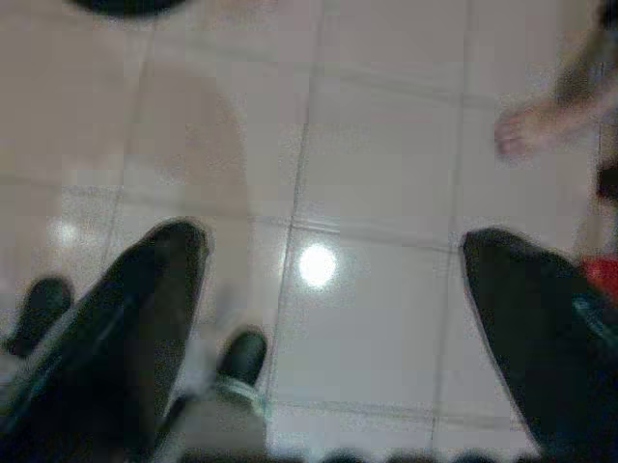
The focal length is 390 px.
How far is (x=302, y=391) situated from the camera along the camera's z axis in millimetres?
631

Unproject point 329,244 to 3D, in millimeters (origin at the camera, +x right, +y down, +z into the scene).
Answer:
(33, 28, 670)

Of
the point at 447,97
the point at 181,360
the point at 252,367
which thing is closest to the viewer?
the point at 181,360

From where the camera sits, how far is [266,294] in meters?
0.651

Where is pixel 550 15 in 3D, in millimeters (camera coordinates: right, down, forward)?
(499, -441, 815)

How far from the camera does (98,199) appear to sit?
0.649 meters

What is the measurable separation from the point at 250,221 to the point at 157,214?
0.153m

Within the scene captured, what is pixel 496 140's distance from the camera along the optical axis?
0.729 m

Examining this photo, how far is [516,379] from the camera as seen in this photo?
0.079 meters

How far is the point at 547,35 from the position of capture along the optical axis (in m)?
0.805

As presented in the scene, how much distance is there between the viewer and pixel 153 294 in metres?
0.067

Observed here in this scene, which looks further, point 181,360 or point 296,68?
point 296,68

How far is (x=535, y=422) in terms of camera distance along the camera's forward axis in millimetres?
73

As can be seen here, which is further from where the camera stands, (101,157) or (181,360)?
(101,157)

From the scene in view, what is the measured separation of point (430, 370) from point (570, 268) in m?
0.641

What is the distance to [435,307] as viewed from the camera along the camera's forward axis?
2.193 feet

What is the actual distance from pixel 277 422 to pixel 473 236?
0.612 m

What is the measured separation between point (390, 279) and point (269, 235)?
217mm

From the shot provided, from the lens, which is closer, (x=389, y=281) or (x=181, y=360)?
(x=181, y=360)

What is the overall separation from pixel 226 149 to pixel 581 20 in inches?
30.89

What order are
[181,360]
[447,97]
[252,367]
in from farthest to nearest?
[447,97], [252,367], [181,360]

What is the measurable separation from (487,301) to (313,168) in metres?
0.608

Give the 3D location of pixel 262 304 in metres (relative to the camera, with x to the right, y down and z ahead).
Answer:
(-0.079, 0.125, 0.648)
